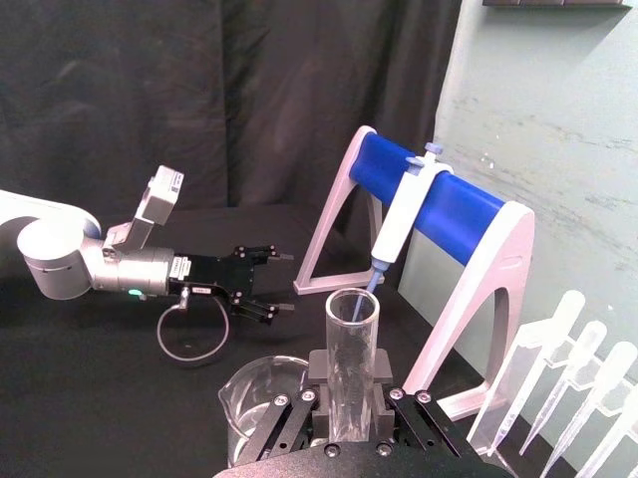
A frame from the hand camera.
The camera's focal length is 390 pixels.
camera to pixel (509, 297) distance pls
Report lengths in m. Around 0.382 m
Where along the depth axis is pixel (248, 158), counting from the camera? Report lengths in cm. Around 86.8 cm
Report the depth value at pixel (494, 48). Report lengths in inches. Around 30.6 in
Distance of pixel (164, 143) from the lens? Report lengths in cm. Around 78.2 cm
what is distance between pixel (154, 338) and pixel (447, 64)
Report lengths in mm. Around 802 mm
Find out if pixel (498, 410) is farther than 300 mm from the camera Yep
